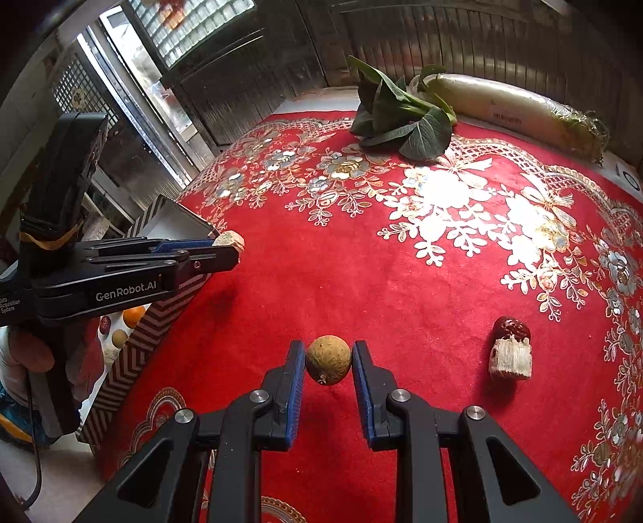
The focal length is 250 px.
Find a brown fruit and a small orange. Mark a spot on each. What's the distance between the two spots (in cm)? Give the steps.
Brown fruit: at (329, 353), depth ~ 11.4 cm
Small orange: at (132, 315), depth ~ 21.8 cm
Difference across the image ~ 21.8 cm
Depth difference = 21.8 - 11.4 = 10.4 cm
Total distance = sqrt(difference across the image**2 + depth difference**2) = sqrt(21.8**2 + 10.4**2) = 24.2 cm
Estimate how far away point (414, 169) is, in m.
0.224
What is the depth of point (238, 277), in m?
0.223
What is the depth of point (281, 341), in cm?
17.8
